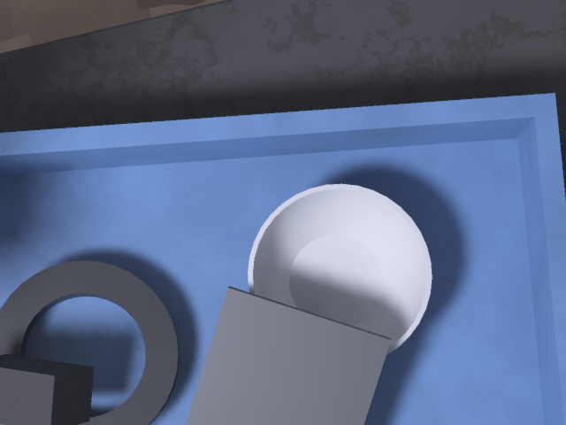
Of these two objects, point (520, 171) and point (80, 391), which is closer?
point (80, 391)

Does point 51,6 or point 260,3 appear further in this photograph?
point 51,6

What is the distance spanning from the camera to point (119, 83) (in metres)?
1.25

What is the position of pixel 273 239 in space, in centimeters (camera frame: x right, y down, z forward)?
(-0.6, 1.7, 120.8)

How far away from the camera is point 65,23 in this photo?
210.4 cm

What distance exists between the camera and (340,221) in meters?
1.22

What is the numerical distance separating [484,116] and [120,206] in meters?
0.23

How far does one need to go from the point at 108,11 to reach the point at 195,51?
87.6 cm

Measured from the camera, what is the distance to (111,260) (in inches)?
48.29

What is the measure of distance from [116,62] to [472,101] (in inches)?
9.16

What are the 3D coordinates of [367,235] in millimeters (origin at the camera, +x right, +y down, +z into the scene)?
(53, 15, 1224)

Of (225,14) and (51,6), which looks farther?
(51,6)

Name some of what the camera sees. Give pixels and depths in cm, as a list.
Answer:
- bowl (345, 260): 122.6 cm

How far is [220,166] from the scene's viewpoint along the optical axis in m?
1.24

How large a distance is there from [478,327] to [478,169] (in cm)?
9.9

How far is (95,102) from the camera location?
124.3 centimetres

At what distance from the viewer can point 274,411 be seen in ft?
3.86

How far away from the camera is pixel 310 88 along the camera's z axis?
124.8cm
